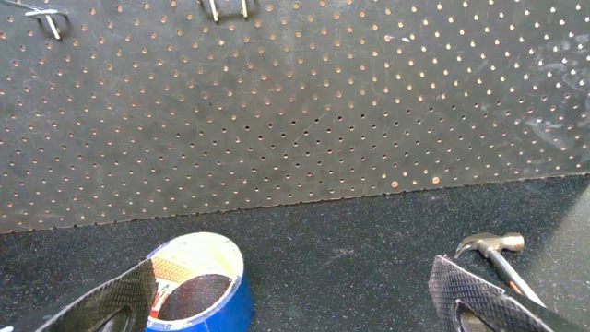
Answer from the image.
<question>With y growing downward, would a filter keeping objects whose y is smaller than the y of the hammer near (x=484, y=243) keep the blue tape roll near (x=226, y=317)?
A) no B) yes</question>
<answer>A</answer>
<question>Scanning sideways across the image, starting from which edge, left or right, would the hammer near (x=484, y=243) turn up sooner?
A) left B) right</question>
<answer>B</answer>
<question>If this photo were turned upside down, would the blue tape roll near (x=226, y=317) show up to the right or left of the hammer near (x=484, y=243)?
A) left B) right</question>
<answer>B</answer>
